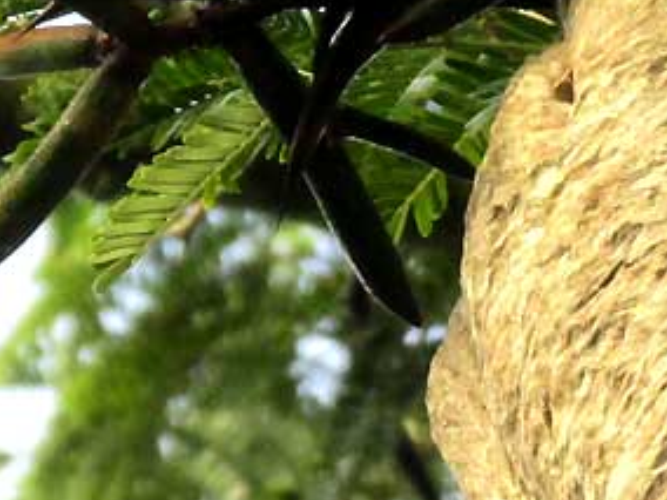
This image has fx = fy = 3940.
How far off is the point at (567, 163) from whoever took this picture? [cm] 49.9 centimeters
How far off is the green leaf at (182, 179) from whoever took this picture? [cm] 54.0 centimeters
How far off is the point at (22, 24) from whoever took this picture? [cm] 50.8 centimeters
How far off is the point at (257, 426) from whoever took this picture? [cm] 78.1 centimeters
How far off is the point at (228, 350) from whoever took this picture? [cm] 80.1 centimeters
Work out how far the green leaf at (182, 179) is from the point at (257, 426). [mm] 245 millimeters
